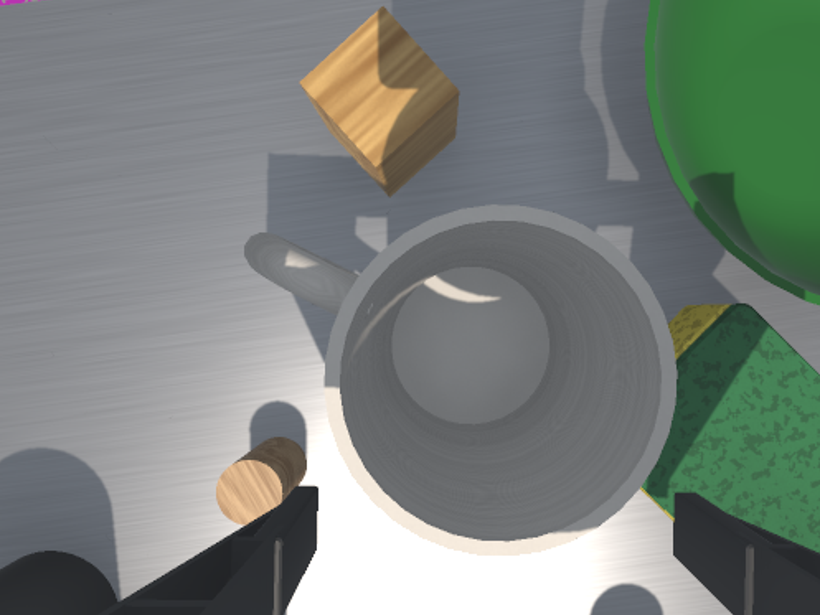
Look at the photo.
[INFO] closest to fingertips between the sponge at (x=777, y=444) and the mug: the mug
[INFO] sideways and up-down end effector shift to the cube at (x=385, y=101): left 1.3 inches; up 4.9 inches
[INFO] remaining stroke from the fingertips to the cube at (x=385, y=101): 0.5 inches
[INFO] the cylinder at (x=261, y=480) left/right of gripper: left
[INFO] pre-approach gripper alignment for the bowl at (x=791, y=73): right 4.8 inches; up 6.0 inches
